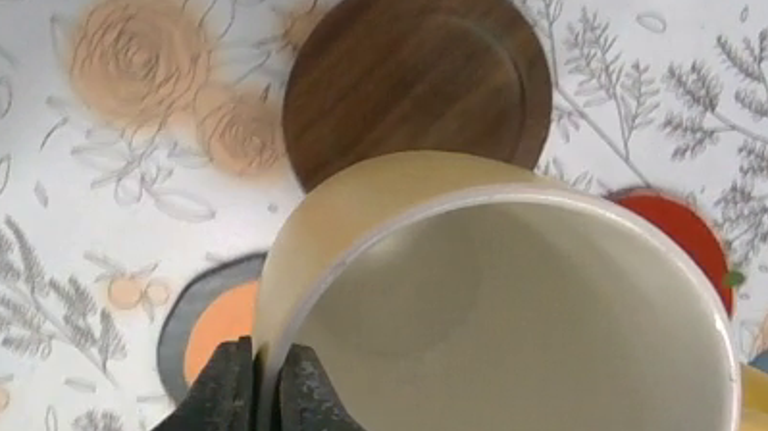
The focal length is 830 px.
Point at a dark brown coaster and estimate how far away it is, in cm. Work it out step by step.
Location: (420, 68)
Endpoints: (287, 88), (547, 61)
Apparent size = √((547 - 287)² + (88 - 61)²) = 261 px
Actual size ≈ 8.6 cm
Distance from the camera = focal length · actual size / apparent size = 830 · 8.6 / 261 = 27.3 cm
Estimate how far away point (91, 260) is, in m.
0.28
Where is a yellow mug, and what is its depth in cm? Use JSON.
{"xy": [511, 318], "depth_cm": 19.3}
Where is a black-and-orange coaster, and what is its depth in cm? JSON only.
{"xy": [210, 318], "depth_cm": 28.7}
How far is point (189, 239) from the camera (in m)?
0.28
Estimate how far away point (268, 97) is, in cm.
26.6
